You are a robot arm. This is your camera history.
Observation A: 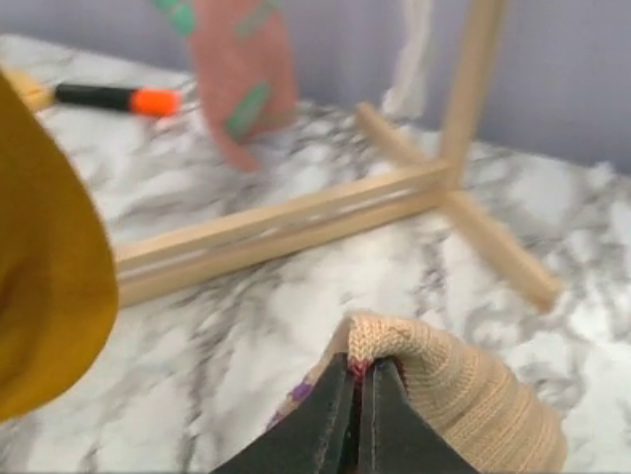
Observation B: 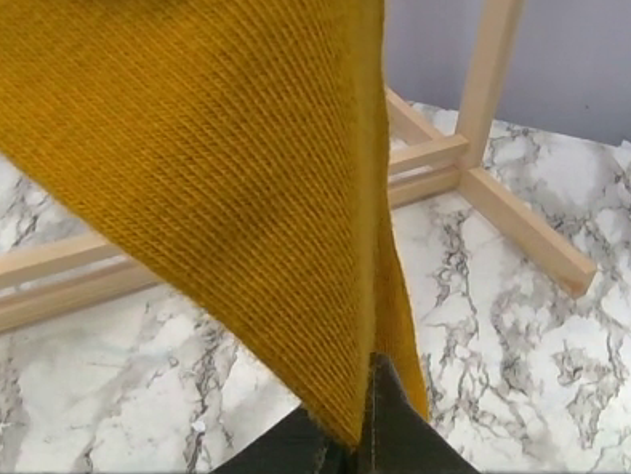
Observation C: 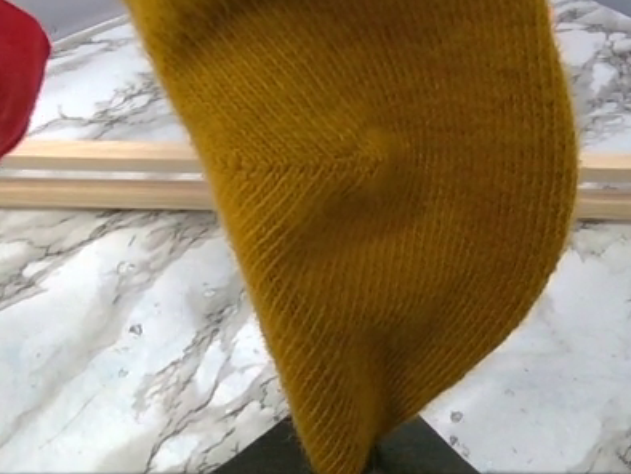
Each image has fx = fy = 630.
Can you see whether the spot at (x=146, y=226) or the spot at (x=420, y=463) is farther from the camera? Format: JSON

{"value": "spot at (x=146, y=226)"}

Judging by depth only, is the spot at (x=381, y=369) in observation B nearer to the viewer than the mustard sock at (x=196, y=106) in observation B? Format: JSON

{"value": false}

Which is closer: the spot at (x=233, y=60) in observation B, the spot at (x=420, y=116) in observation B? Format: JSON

{"value": "spot at (x=233, y=60) in observation B"}

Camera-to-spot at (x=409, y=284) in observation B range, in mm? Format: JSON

{"value_mm": 401}

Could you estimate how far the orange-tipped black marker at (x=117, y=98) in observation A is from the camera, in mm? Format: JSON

{"value_mm": 593}

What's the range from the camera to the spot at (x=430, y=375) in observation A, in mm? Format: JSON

{"value_mm": 145}

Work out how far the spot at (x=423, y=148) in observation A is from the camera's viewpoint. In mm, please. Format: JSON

{"value_mm": 587}

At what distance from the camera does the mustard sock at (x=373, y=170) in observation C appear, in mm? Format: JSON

{"value_mm": 76}

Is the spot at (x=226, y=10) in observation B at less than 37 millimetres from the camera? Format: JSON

{"value": false}

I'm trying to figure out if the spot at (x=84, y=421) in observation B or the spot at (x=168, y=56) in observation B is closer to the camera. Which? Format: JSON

{"value": "spot at (x=168, y=56) in observation B"}

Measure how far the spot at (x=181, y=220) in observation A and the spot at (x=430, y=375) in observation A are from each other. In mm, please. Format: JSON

{"value_mm": 367}

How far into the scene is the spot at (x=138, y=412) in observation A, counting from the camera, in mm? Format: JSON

{"value_mm": 357}

